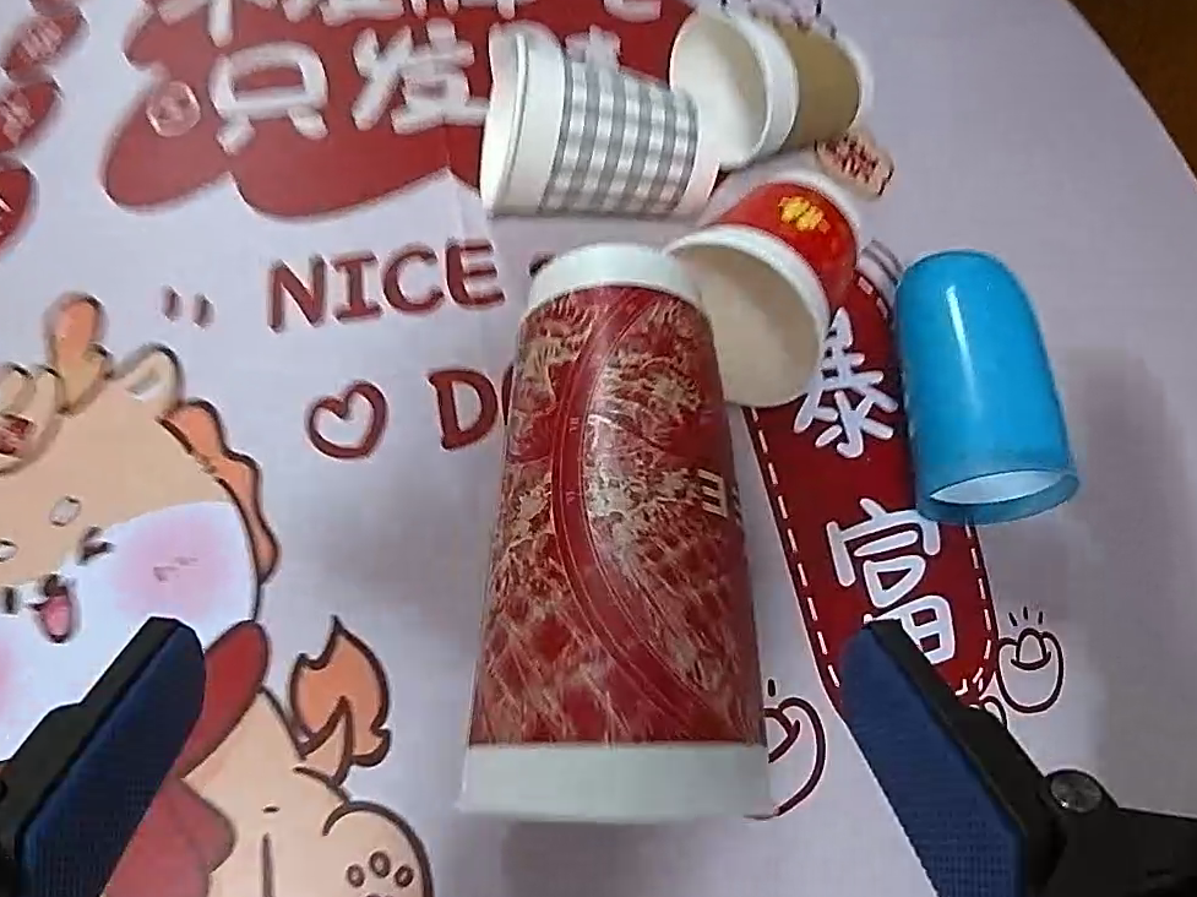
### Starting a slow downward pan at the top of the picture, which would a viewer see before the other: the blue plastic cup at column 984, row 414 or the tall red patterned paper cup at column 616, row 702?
the blue plastic cup

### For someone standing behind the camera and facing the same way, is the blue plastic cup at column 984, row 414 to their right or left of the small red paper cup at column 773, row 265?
right

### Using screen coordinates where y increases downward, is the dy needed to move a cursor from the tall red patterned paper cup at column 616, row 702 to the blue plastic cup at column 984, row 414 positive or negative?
negative

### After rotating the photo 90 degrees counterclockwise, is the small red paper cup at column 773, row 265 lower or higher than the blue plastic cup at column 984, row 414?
lower

